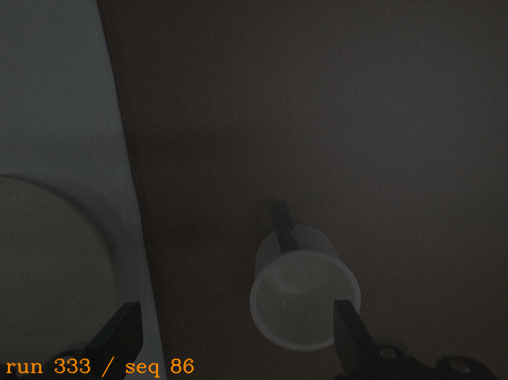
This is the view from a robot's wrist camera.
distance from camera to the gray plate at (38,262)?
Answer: ~35.6 cm.
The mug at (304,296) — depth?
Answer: ~35.8 cm.
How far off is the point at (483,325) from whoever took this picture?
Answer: ~37.1 cm.
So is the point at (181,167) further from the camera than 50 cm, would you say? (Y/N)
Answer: N.
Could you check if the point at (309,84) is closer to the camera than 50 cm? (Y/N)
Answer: Y.
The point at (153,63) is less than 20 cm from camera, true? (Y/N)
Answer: N.
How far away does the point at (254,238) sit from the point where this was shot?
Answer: ~35.5 cm.
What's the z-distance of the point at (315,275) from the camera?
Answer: ~35.5 cm.
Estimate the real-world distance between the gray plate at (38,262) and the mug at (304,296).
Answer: ~29.2 cm.
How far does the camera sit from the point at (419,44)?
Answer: ~30.5 cm.
